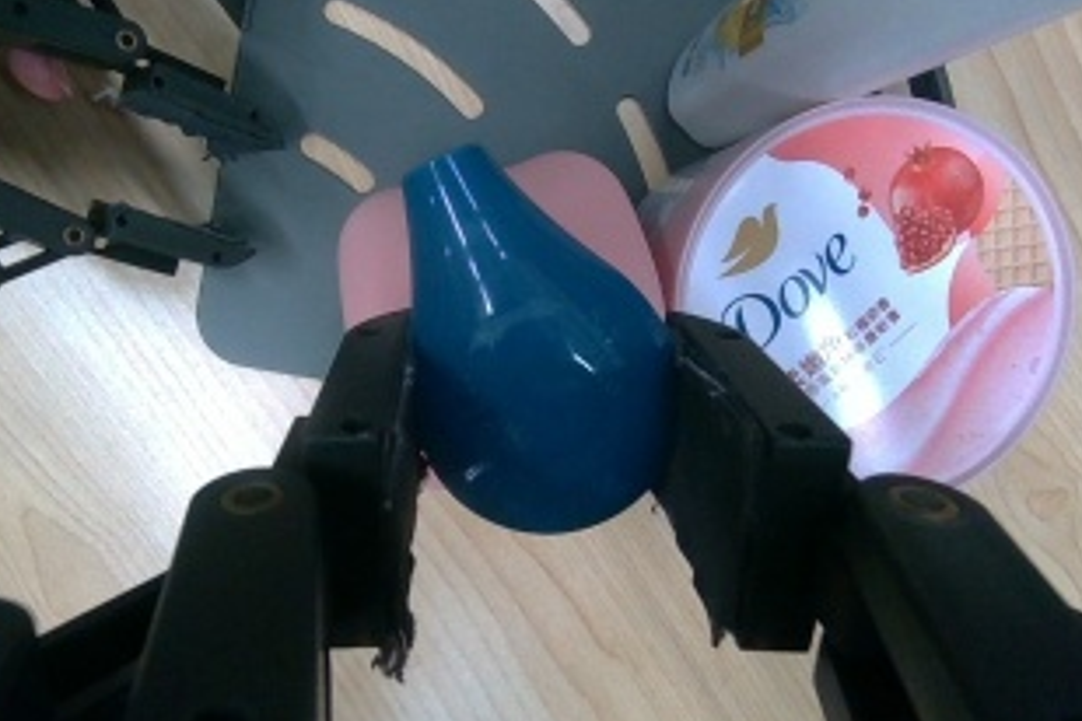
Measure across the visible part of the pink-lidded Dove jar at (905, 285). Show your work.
Real span ≈ 9.4 cm
Opposite edges: (747, 141), (1037, 404)
Span in pixels = √((1037 - 747)² + (404 - 141)²) = 391 px
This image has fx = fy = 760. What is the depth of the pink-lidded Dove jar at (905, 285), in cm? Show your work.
Distance = focal length · real span / span in pixels = 760 · 9.4 / 391 = 18.3 cm
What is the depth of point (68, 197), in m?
0.228
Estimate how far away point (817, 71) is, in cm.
16.2
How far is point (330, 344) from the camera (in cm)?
23.7
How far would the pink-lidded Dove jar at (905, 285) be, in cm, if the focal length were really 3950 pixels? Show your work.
Distance = focal length · real span / span in pixels = 3950 · 9.4 / 391 = 95.0 cm
